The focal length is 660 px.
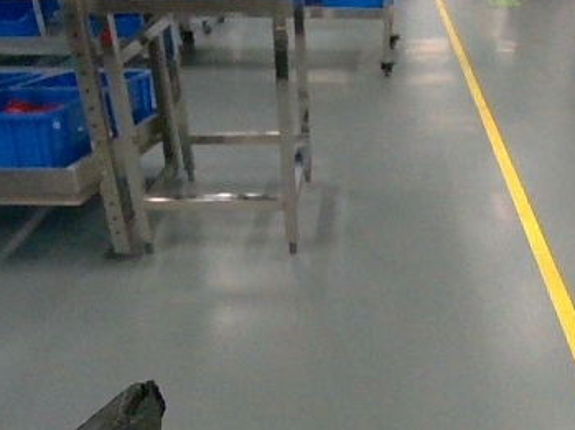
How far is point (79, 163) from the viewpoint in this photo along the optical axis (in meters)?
1.934

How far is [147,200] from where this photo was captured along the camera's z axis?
2123mm

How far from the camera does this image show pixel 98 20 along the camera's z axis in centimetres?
187.9

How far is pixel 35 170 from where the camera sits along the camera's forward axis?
1901mm

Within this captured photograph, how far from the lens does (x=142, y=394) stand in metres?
0.094

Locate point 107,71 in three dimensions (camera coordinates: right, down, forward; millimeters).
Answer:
(-488, -391, 1928)

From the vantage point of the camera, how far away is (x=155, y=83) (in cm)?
253.1

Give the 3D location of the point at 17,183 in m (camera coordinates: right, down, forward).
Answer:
(-0.732, -0.081, 1.920)

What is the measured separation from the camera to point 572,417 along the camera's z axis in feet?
4.589

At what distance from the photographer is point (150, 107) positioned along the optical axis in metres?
2.654

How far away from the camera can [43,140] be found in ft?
6.182
